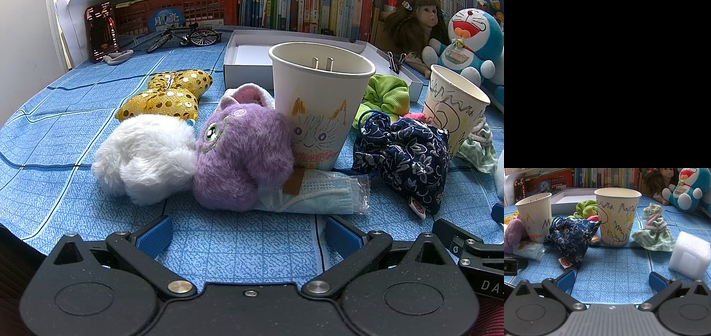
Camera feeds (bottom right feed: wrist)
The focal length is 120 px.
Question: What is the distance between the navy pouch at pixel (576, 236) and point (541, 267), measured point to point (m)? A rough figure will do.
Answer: 0.08

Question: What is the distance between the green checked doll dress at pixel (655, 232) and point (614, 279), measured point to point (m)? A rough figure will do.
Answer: 0.11

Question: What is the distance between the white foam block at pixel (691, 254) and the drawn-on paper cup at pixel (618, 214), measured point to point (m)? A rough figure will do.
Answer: 0.12

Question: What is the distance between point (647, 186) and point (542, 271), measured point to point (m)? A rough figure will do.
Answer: 0.58

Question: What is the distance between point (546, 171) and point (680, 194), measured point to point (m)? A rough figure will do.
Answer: 0.69

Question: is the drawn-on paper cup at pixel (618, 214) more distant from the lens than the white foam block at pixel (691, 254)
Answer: yes

